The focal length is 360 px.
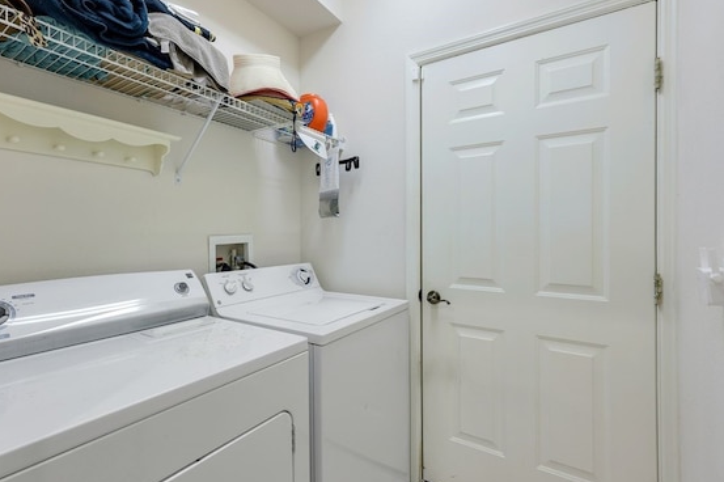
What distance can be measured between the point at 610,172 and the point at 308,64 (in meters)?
1.77

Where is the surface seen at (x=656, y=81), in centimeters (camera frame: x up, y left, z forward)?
(61, -112, 139)

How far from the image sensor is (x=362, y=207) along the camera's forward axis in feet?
6.79

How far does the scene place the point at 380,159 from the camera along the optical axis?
6.59 ft

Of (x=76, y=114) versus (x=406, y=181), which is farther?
(x=406, y=181)

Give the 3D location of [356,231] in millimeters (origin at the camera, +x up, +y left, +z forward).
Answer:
(60, 34, 2083)

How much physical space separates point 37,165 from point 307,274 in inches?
50.2

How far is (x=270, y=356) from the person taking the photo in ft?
3.36

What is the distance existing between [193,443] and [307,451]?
45 cm

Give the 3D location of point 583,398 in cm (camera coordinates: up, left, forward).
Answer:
(-67, -93, 157)

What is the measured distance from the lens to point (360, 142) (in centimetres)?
207

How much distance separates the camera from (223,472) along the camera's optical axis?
0.89m

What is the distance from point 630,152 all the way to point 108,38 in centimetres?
186

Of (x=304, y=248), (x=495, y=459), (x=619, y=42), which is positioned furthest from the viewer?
(x=304, y=248)

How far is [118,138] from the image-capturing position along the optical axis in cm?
128

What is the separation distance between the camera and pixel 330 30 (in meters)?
2.16

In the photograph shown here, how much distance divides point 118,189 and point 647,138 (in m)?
2.06

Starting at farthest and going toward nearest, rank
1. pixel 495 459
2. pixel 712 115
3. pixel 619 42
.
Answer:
pixel 495 459, pixel 619 42, pixel 712 115

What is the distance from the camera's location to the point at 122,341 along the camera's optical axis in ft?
3.65

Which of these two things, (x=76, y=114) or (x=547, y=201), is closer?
(x=76, y=114)

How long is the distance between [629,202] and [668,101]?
391mm

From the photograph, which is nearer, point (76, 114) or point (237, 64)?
point (76, 114)

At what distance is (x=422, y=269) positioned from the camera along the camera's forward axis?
1901mm
